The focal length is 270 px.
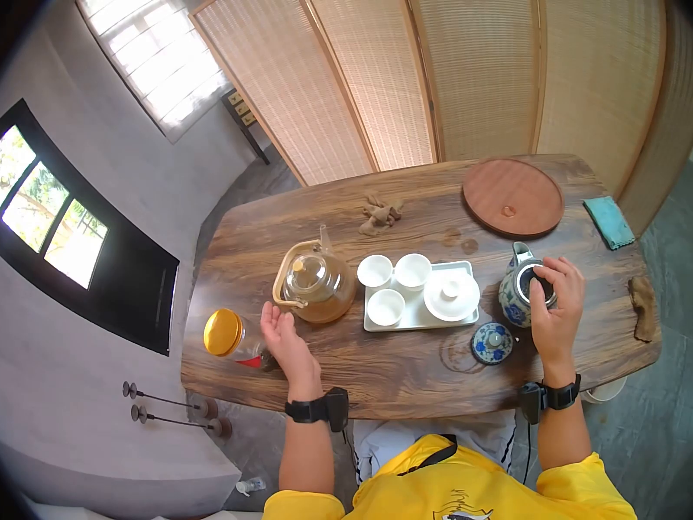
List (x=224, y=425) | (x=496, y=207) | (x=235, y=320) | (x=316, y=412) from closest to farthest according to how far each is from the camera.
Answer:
(x=316, y=412)
(x=235, y=320)
(x=496, y=207)
(x=224, y=425)

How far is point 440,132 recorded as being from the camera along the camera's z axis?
90.8 centimetres

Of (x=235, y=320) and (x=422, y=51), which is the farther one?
(x=422, y=51)

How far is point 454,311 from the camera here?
1.290ft

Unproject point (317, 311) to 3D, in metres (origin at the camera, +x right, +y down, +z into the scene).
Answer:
(-0.053, 0.093, 0.479)

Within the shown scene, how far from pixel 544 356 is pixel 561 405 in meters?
0.088

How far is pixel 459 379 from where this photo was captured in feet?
1.264

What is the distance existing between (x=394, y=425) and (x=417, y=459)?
0.109m

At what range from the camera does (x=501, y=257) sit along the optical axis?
1.525 ft

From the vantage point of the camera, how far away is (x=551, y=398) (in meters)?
0.246

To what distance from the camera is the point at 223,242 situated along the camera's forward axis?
76.8 centimetres

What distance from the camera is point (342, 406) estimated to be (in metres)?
0.358

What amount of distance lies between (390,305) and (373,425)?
0.337 meters

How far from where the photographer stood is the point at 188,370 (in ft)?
1.880

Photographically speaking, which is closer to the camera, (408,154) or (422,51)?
(422,51)

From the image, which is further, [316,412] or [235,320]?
[235,320]

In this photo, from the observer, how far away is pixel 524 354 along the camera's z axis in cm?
34.9

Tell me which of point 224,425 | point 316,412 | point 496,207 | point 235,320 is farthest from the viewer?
point 224,425

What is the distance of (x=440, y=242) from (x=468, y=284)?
0.150m

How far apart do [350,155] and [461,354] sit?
131.9 cm

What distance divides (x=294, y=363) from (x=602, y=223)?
0.692 m

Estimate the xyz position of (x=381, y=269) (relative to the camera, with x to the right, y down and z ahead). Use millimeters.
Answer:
(64, 18, 482)

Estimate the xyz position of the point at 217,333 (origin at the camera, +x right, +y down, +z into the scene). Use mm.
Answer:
(-215, 120, 394)
